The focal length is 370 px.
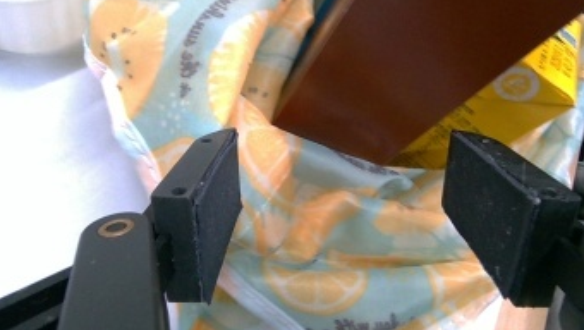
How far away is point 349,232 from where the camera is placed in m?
0.147

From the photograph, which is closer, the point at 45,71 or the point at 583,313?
the point at 583,313

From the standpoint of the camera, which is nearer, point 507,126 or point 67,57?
point 507,126

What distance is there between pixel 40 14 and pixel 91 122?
0.154ft

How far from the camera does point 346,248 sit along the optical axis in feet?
0.481

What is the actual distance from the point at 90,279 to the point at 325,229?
9.8cm

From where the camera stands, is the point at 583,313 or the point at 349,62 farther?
the point at 349,62

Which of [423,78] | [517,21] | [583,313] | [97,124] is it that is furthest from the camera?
[97,124]

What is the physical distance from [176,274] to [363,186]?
0.092m

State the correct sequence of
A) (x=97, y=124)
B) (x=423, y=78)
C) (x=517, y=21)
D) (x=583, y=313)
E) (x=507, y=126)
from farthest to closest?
(x=97, y=124), (x=507, y=126), (x=423, y=78), (x=517, y=21), (x=583, y=313)

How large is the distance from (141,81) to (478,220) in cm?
9.6

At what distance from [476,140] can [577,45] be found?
0.319 ft

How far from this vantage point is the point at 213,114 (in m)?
0.105

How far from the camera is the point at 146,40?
0.372 ft

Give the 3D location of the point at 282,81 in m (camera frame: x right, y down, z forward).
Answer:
(-0.004, -0.033, 0.146)

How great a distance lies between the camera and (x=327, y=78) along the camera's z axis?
123mm

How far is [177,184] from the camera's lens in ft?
0.248

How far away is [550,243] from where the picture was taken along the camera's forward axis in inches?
2.67

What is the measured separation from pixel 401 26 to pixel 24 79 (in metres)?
0.162

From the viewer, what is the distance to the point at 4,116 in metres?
0.157

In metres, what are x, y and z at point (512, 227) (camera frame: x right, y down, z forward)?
(0.043, 0.012, 0.071)

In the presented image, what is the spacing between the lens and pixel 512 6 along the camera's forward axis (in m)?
0.088

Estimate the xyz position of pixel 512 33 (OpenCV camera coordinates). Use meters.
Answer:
(0.057, -0.034, 0.093)
